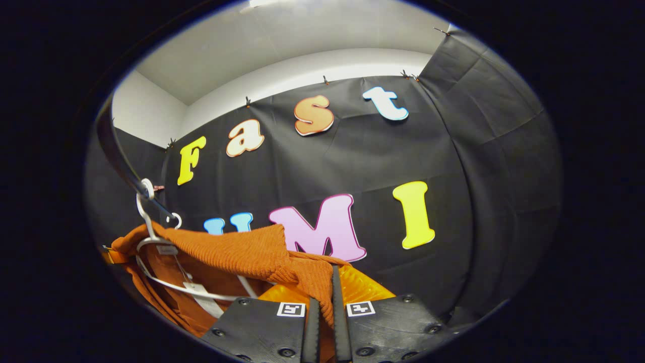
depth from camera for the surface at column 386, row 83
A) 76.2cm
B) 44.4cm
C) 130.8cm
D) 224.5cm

A)

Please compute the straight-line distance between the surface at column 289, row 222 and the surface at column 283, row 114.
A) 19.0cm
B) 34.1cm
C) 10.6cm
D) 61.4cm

D)

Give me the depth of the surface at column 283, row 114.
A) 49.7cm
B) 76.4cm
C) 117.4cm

B)

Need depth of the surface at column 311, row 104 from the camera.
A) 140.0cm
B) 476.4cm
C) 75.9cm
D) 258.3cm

C)

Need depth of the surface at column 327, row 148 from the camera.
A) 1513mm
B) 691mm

B)

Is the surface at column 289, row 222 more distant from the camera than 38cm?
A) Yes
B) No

A)

